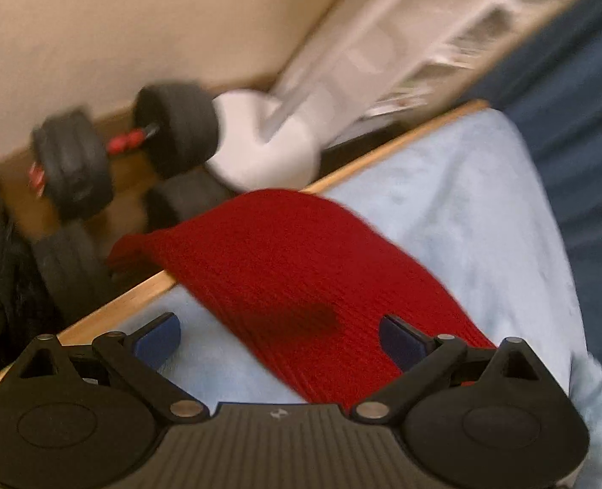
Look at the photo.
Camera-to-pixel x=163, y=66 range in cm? 50.8 centimeters
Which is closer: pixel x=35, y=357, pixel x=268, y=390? pixel x=35, y=357
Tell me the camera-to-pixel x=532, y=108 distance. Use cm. 76.7 centimeters
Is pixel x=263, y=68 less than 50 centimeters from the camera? no
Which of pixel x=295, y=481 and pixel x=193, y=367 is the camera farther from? pixel x=193, y=367
